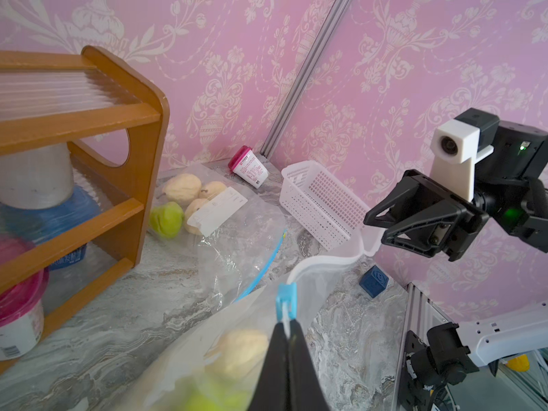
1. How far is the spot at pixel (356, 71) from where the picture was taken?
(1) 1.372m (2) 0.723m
(2)
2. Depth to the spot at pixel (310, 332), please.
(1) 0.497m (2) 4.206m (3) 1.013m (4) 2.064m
(1)
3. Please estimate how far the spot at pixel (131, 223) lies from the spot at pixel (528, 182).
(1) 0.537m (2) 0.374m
(1)
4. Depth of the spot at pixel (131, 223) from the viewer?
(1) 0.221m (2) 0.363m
(2)
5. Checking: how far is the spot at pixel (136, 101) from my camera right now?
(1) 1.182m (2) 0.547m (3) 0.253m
(3)
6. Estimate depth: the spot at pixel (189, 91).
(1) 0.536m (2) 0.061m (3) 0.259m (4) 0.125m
(1)
